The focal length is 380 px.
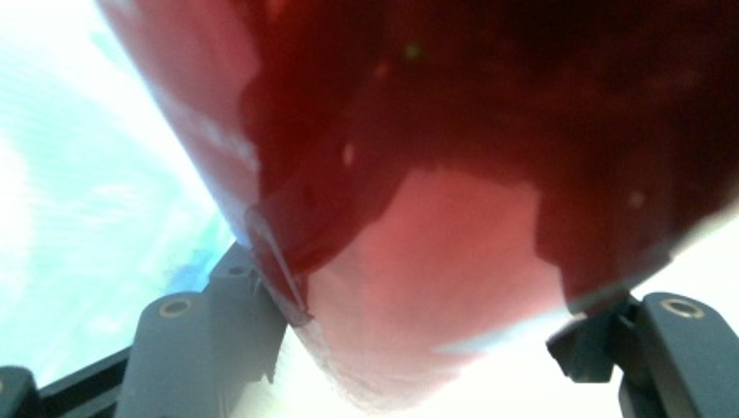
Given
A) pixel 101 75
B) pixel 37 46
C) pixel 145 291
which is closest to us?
pixel 37 46

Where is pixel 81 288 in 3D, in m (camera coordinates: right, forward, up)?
(-0.095, 0.124, -0.026)

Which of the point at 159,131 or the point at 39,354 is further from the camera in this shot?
the point at 159,131

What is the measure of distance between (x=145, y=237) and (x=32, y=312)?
4.1 centimetres

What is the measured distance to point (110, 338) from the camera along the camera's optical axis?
13.8 cm

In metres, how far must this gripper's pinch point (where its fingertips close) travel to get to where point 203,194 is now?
0.107

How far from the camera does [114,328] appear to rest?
13.8 centimetres

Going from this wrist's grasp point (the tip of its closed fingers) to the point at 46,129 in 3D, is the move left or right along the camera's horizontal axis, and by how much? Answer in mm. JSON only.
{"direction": "left", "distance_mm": 102}

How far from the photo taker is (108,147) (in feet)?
0.422

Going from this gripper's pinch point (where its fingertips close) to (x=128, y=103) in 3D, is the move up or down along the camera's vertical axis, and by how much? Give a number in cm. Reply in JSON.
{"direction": "up", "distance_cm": 4.5}

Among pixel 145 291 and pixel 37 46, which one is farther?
pixel 145 291

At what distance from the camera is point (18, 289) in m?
0.108

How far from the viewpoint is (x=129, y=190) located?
138 millimetres

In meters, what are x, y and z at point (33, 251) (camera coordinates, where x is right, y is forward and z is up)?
(-0.097, 0.109, -0.013)

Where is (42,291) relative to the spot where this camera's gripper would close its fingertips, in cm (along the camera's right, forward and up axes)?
(-10.7, 0.1, -1.9)

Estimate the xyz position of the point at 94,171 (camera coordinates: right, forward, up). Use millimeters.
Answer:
(-90, 124, 12)

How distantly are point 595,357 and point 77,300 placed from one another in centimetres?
14.9

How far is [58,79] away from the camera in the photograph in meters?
0.112

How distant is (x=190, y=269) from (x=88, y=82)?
0.084 metres

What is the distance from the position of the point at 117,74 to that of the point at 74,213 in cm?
5.1

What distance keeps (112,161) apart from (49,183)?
0.075 ft

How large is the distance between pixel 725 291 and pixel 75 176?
0.378 meters

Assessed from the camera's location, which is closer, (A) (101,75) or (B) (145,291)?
(A) (101,75)

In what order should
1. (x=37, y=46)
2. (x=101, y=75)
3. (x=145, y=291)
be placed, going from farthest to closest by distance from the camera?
(x=145, y=291) > (x=101, y=75) > (x=37, y=46)

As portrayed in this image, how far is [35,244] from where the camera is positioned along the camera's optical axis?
0.357 ft

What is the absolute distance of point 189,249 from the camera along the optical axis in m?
0.168

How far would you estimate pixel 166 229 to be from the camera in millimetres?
155
